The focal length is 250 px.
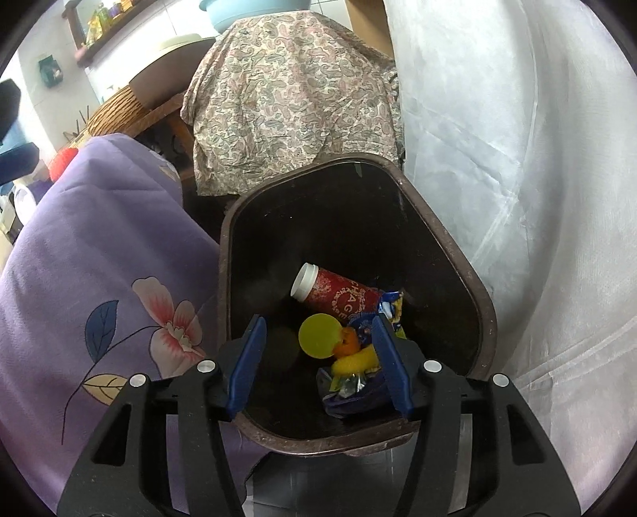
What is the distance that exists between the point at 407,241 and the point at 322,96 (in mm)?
446

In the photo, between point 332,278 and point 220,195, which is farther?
point 220,195

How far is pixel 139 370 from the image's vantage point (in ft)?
0.47

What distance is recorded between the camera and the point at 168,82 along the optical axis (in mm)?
411

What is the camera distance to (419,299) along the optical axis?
272mm

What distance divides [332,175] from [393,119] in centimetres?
40.2

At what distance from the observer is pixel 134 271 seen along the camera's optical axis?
199 mm

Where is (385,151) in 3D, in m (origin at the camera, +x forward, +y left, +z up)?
(0.603, -0.180, 0.289)

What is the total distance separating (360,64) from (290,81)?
0.585 feet

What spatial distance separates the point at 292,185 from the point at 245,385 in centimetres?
26.7

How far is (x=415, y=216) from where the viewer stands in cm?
22.2

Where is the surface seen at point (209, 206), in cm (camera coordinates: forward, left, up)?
(75.1, 36.8, 17.4)

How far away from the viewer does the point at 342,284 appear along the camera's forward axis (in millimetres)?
382

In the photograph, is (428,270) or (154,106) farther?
(154,106)

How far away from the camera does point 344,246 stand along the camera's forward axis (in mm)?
388

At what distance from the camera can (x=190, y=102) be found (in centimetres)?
46.3

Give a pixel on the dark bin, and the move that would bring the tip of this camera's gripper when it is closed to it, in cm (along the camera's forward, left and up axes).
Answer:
[487,314], offset (0.8, -11.5, -0.3)

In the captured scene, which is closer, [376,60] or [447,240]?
[447,240]
